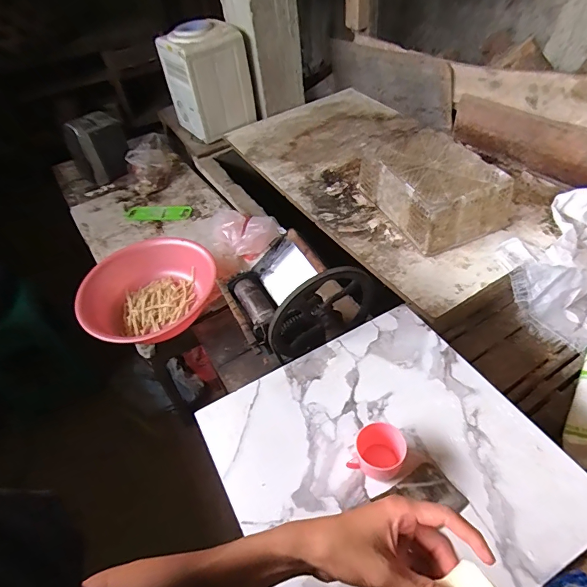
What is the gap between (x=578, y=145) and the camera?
1.437 metres

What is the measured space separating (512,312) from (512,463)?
0.791 metres

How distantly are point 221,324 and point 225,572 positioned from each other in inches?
33.61

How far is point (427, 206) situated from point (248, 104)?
1.188 m

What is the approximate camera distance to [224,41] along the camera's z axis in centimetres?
181.8

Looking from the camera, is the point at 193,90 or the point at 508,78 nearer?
the point at 508,78

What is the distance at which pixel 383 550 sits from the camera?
33.8cm

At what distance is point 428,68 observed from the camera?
176.6 cm

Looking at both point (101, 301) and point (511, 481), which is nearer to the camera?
point (511, 481)

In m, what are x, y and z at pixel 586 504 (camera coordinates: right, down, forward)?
(0.428, 0.308, 0.602)

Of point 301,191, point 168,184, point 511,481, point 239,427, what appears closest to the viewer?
point 511,481

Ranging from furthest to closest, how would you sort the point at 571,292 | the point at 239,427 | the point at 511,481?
the point at 571,292
the point at 239,427
the point at 511,481

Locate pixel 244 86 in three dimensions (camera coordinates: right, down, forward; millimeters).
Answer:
(-232, -976, 1945)

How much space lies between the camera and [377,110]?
195.4 cm

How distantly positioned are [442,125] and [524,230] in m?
0.714

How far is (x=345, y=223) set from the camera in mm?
1479

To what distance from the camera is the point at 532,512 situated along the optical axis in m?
0.604

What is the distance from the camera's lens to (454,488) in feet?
2.069

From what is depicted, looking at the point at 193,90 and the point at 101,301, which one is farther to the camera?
the point at 193,90

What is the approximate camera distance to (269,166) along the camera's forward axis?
71.39 inches

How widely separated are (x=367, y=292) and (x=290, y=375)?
0.281 metres

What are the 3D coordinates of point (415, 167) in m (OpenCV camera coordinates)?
(0.413, -0.424, 1.393)

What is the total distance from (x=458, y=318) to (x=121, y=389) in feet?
4.524
